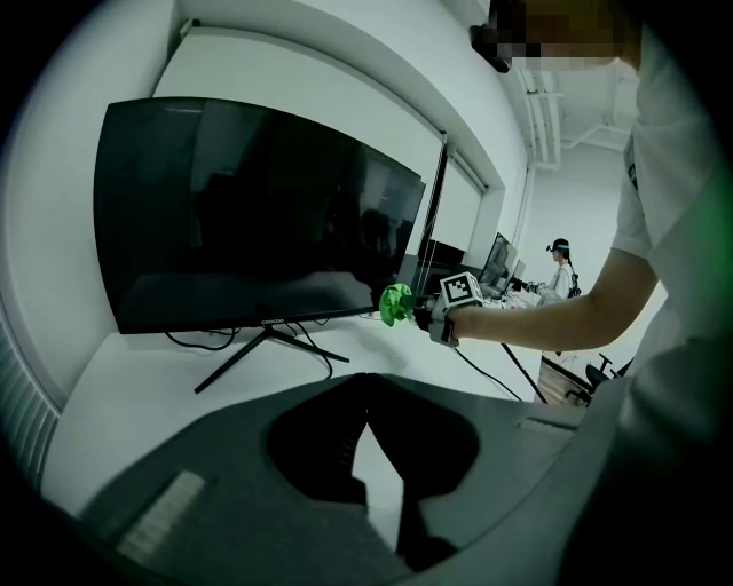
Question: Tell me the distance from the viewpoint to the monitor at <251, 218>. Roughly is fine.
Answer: I'd say 0.22 m.

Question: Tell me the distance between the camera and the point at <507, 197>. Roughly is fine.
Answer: Its depth is about 1.27 m.

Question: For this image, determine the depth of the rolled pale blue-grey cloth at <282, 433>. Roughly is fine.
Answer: I don't see a rolled pale blue-grey cloth.

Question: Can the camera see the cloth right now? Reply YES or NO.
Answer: YES

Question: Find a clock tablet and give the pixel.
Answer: I don't see any clock tablet in this image.

